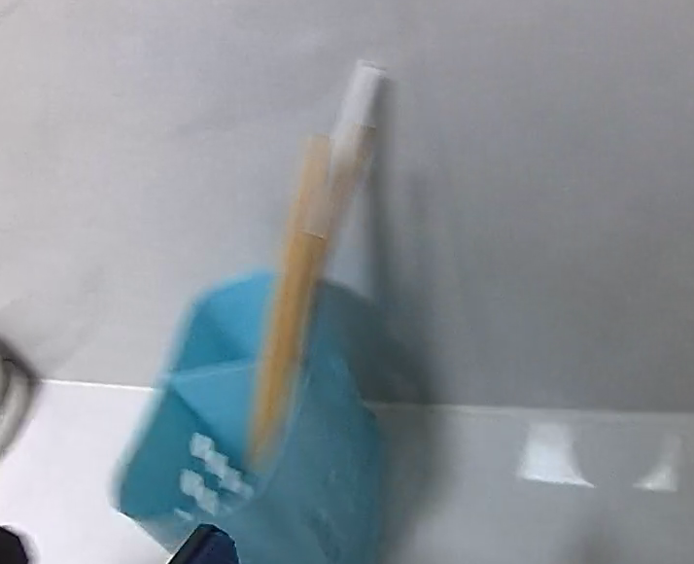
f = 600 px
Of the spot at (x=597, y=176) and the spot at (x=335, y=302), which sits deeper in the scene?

the spot at (x=335, y=302)

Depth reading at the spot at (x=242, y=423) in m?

approx. 0.303 meters

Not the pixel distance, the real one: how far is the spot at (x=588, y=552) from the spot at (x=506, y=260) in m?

approx. 0.159 meters

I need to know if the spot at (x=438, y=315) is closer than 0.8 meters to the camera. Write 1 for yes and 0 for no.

1

